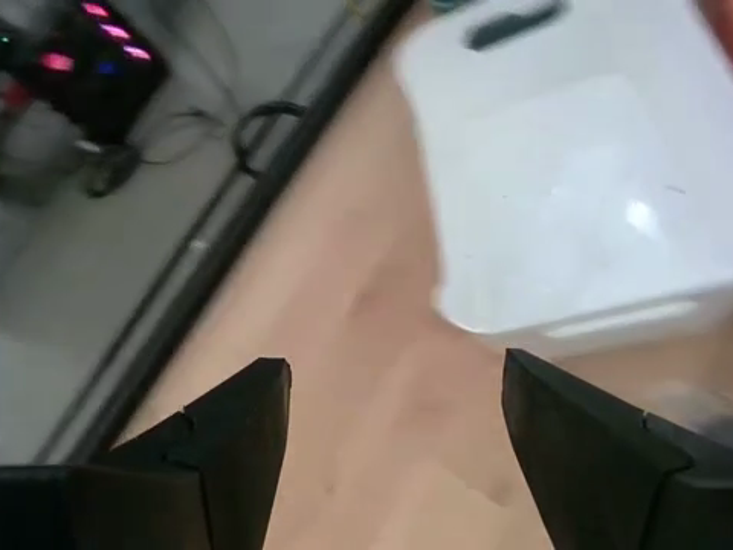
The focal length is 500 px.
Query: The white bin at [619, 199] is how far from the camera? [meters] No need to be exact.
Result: Depth: 0.28 meters.
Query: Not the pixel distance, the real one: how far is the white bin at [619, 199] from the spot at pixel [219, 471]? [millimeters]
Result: Around 279 millimeters.
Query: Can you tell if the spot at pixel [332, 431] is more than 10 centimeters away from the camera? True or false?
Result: true
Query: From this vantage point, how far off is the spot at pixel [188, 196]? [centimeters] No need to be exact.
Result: 181 centimeters or so.
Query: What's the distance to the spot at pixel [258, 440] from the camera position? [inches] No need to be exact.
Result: 3 inches or so.
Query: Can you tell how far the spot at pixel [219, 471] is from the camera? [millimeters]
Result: It's 64 millimeters away.
